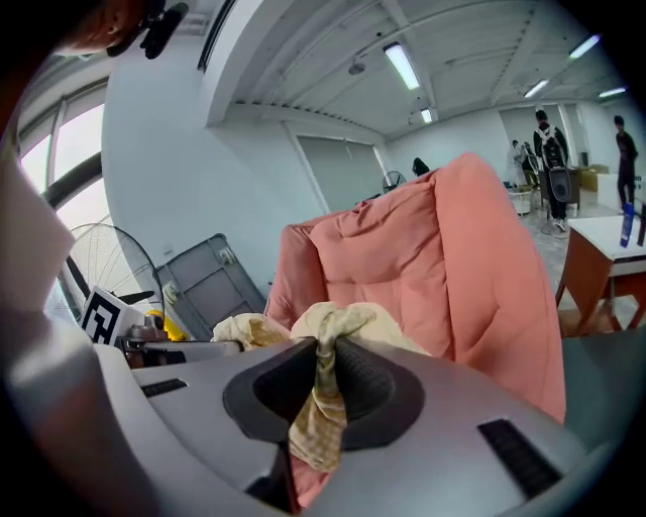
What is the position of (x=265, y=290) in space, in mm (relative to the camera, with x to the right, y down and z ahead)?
(-584, 301, 1405)

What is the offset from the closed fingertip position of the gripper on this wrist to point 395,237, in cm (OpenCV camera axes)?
(17.1, -10.4, 23.8)

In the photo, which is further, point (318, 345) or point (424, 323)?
point (424, 323)

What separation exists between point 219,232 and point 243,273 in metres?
0.495

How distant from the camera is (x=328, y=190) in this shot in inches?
101.71

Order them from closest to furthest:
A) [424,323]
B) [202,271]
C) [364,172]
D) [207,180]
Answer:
[424,323]
[202,271]
[207,180]
[364,172]

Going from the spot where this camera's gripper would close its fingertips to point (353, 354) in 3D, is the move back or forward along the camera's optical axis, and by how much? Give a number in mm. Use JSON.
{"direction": "back", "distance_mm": 24}

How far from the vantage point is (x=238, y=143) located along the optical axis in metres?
1.424

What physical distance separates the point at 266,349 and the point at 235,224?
1661 mm

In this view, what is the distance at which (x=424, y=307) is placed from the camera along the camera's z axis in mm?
310

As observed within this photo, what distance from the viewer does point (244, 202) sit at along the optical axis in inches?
58.83

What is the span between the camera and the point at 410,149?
3763 mm

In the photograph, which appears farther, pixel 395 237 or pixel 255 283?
pixel 255 283

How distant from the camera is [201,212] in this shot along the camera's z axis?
1.187 metres

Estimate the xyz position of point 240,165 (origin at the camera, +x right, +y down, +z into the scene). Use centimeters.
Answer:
(-98.2, -108.1, 145.8)

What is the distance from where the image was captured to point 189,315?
911 millimetres

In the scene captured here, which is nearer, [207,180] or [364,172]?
[207,180]

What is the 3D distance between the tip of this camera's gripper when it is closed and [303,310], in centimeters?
36.6

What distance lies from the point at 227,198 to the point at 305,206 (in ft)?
3.357

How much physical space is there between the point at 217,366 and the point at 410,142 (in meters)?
5.770

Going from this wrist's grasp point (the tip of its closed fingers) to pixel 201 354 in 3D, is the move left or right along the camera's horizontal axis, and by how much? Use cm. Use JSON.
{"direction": "left", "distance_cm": 10.9}

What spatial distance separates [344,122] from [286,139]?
1.957m

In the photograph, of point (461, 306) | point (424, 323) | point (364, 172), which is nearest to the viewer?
point (461, 306)

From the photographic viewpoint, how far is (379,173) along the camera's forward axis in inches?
163.94

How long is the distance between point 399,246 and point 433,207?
0.126m

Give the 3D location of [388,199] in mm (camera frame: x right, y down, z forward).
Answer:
(155, -150, 354)

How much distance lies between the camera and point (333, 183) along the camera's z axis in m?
2.700
